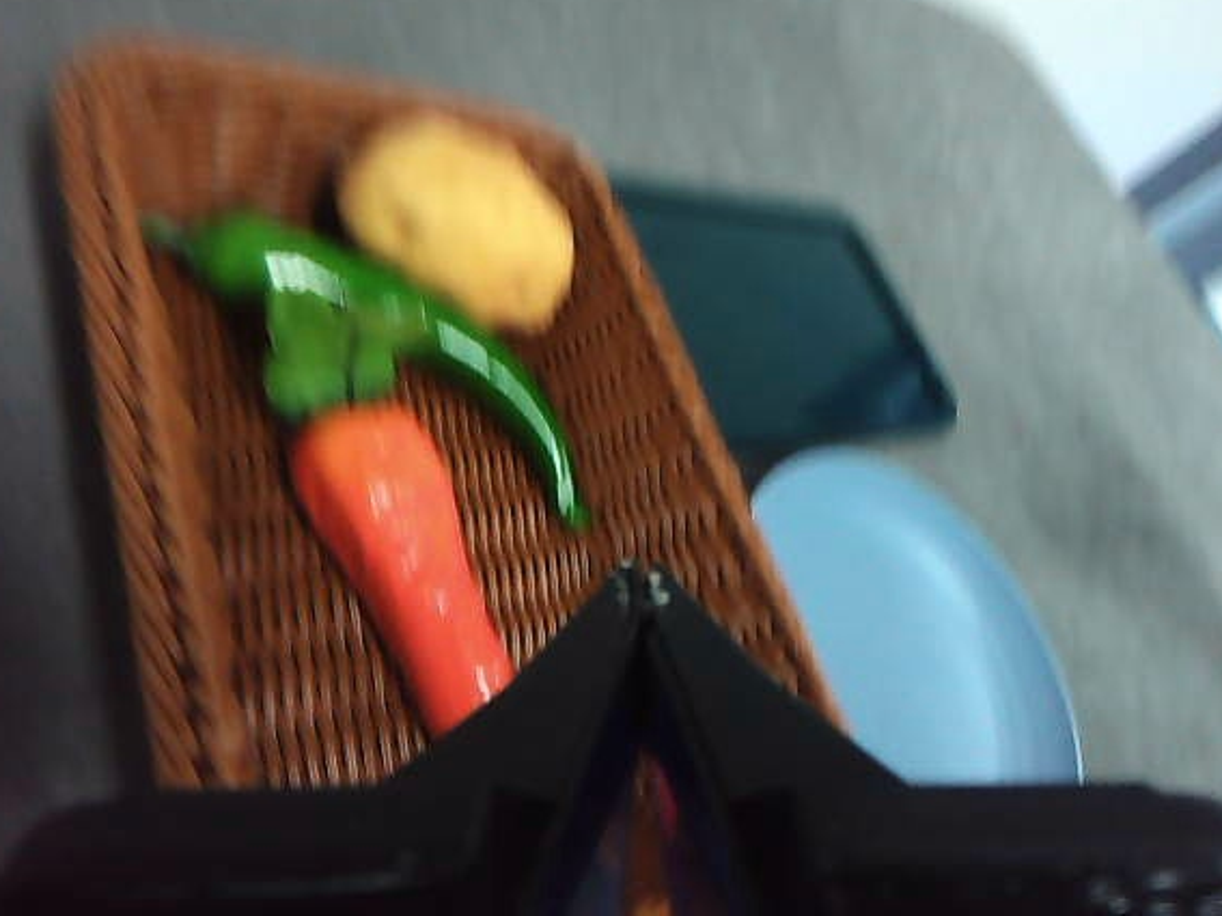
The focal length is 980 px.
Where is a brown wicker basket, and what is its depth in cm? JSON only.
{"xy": [272, 688], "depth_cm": 27.7}
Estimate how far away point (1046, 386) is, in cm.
69.1
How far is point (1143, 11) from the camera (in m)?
1.10
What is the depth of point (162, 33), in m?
0.41
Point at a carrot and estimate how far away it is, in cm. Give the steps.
Location: (369, 473)
Opposite edges: (353, 587), (459, 534)
Size in the image = √((459 − 353)² + (587 − 534)²) = 119 px
Physical size ≈ 3.3 cm
Distance = focal length × physical size ÷ size in the image = 980 × 3.3 ÷ 119 = 27.2 cm
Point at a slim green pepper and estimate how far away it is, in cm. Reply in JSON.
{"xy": [345, 313], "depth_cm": 33.0}
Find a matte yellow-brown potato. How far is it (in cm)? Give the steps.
Location: (440, 199)
Opposite edges: (359, 148), (569, 280)
Size in the image = √((569 − 359)² + (280 − 148)²) = 248 px
Physical size ≈ 8.7 cm
Distance = focal length × physical size ÷ size in the image = 980 × 8.7 ÷ 248 = 34.4 cm
